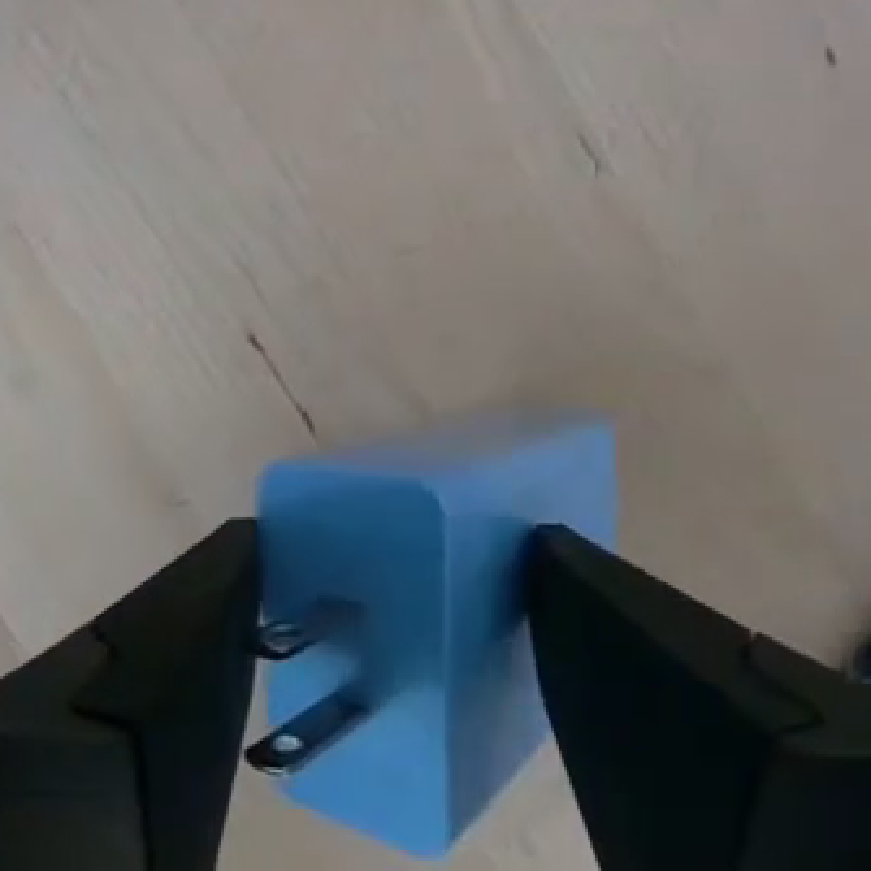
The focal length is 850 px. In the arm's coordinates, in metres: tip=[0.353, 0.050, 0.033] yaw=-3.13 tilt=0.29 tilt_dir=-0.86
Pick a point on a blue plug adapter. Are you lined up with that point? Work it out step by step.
Blue plug adapter: at (435, 617)
Going straight down, the gripper lands at: (389, 558)
Error right in the image ~ 0.006 m
Error up in the image ~ -0.001 m
Image right, in the arm's axes = (cos(yaw), sin(yaw)) = (cos(-3.13), sin(-3.13)) = (-1.000, -0.012)
Image up, in the arm's axes = (-sin(yaw), cos(yaw)) = (0.012, -1.000)
Move = error right * image right + error up * image up = 0.006 * (-1.000, -0.012) + (-0.001) * (0.012, -1.000) = (-0.006, 0.001) m
Target = tip + move = (0.353, 0.050) + (-0.006, 0.001) = (0.347, 0.051) m
Length of the move = sqrt((-0.006)**2 + 0.001**2) = 0.006 m
Lined up (within 0.02 m)? 0.006 < 0.02, so yes
